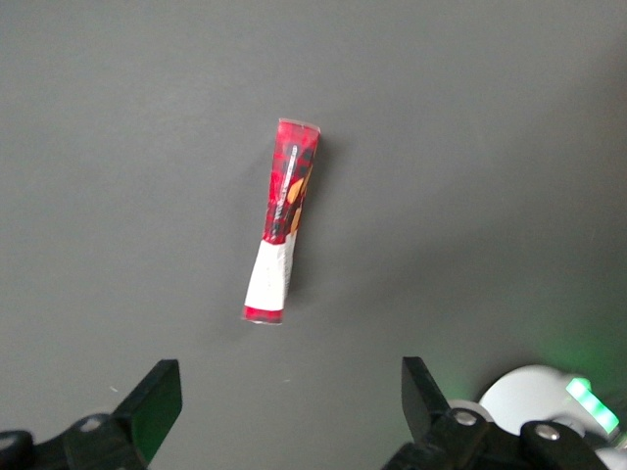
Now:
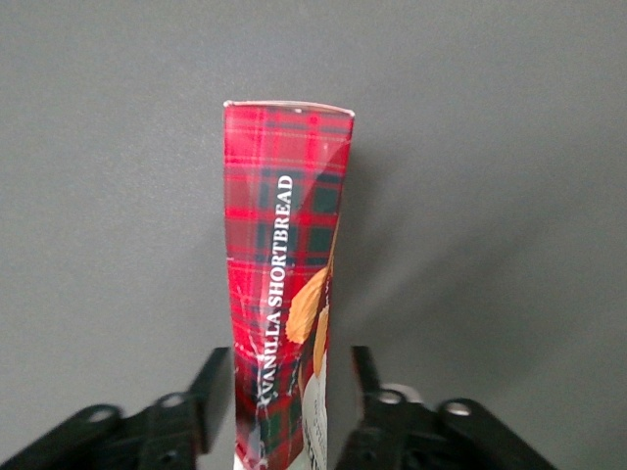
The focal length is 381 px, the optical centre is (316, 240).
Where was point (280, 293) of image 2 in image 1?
[287, 184]
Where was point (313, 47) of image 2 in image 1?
[312, 87]
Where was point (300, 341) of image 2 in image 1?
[291, 201]
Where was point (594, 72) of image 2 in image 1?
[439, 121]
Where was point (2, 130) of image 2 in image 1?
[160, 101]
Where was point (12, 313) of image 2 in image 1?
[147, 190]
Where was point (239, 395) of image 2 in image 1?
[268, 217]
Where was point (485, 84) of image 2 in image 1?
[389, 118]
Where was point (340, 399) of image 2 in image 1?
[300, 258]
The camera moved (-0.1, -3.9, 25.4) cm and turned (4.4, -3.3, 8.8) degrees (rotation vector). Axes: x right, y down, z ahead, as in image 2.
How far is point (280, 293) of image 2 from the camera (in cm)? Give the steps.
Match in image 1: (287, 184)
Lens distortion: small
Without the rotation = (287, 184) rotated by (-4.4, 3.3, -8.8) degrees = (303, 217)
Shift in y = 217 - 293 = -76 px
Pixels from centre = 217 - 240 = -23 px
Depth = (focal length * move down - pixels from centre * move ahead) / shift = (381 * (-3.9) - (-23) * 25.4) / (-76) = (-1485.9 - (-584.2)) / (-76) = -901.7 / (-76) = 11.9 cm
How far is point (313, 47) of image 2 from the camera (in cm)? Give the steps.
Match in image 1: (312, 87)
Lens distortion: small
Without the rotation = (312, 87) rotated by (-4.4, 3.3, -8.8) degrees = (313, 121)
Shift in y = 121 - 47 = 74 px
Pixels from centre = 121 - 240 = -119 px
Depth = (focal length * move down - pixels from centre * move ahead) / shift = (381 * (-3.9) - (-119) * 25.4) / 74 = (-1485.9 - (-3022.6)) / 74 = 1536.7 / 74 = 20.8 cm
